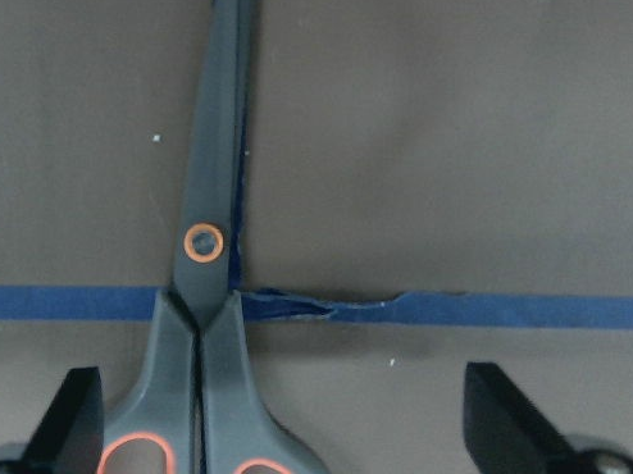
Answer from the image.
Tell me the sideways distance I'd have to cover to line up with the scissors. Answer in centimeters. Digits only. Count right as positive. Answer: -2.3
